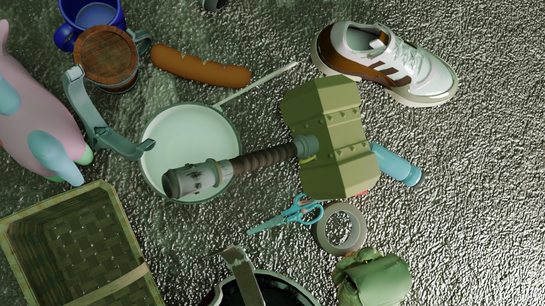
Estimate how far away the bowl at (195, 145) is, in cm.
61.0
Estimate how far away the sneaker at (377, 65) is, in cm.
68.5
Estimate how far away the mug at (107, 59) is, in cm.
57.3
